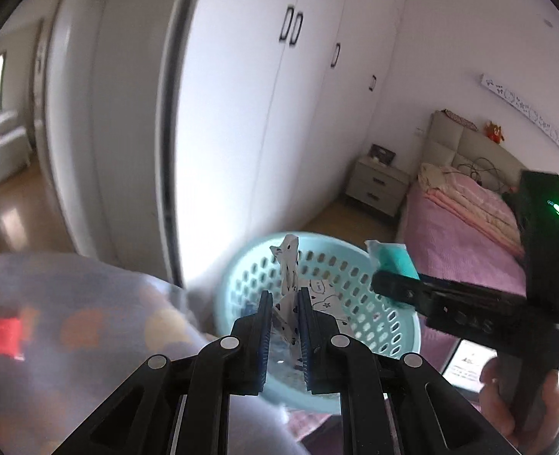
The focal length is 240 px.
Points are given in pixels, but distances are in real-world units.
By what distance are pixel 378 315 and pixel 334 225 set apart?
1491 mm

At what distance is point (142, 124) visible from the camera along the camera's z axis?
17.64 inches

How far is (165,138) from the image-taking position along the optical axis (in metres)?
0.433

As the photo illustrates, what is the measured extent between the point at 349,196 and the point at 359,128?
0.640 m

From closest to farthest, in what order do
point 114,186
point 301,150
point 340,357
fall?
point 340,357 → point 114,186 → point 301,150

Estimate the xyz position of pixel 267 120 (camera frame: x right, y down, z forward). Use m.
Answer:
(-0.040, -0.340, 0.694)

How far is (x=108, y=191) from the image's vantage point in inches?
29.72

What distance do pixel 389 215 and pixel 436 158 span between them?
672 millimetres

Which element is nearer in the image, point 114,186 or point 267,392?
point 267,392

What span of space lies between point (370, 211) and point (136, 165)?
1.993 metres

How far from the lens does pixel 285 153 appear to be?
0.920 meters

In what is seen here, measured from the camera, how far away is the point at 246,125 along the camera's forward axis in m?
0.621

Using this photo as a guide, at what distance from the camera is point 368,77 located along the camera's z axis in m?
1.331

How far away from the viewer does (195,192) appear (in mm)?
564

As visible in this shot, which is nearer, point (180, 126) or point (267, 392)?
point (267, 392)

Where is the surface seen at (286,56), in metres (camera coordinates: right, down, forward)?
(0.017, -0.526, 0.586)

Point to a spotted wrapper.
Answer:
(286,288)

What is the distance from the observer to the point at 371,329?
318 mm
